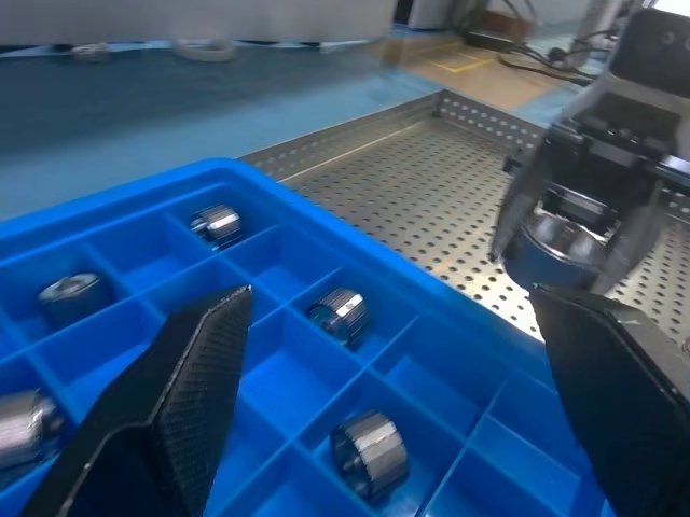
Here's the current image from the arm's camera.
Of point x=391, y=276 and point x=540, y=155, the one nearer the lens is point x=540, y=155.
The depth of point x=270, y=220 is 28.9 cm.
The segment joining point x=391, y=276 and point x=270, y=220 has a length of 9.7 cm.
